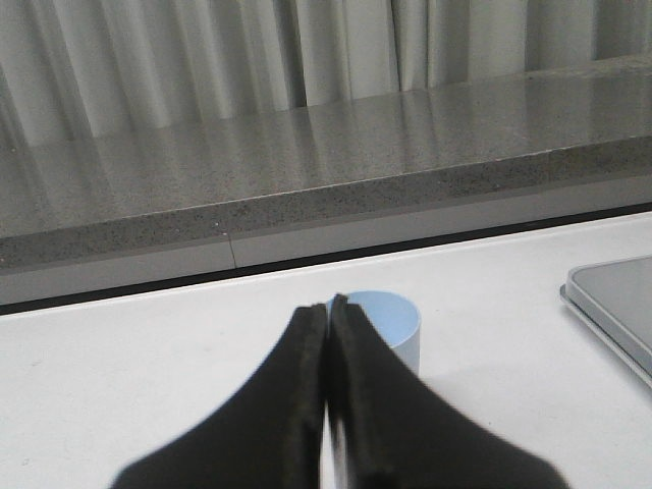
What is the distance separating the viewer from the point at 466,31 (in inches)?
44.78

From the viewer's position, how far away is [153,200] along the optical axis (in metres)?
0.604

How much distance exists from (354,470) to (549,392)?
0.339 meters

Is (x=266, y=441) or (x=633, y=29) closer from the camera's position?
(x=266, y=441)

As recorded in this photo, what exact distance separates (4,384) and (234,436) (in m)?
0.498

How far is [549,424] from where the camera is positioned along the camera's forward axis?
334 millimetres

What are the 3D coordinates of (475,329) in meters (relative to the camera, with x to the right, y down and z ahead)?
(0.130, 0.094, 0.440)

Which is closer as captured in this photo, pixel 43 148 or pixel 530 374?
pixel 530 374

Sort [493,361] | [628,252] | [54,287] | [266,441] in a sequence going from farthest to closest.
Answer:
1. [54,287]
2. [628,252]
3. [493,361]
4. [266,441]

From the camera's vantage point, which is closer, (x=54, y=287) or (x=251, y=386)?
(x=251, y=386)

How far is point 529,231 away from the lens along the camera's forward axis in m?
0.600

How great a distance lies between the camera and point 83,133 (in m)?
1.131

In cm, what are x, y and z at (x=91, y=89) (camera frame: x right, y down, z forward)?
(-49.8, -28.1, 106.4)

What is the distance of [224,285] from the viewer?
1.889 feet

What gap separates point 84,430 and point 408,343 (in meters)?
0.266

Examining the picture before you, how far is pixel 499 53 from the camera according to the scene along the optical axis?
3.775 feet

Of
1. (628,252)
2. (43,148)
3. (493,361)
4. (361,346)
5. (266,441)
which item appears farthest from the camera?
(43,148)

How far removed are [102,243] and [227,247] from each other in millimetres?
138

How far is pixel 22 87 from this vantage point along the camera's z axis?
104.6cm

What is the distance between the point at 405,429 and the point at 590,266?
1.397 feet

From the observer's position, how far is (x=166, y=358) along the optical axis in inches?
18.21

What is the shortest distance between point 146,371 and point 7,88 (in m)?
0.910

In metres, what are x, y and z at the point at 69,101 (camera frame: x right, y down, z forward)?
(-0.560, -0.263, 1.098)
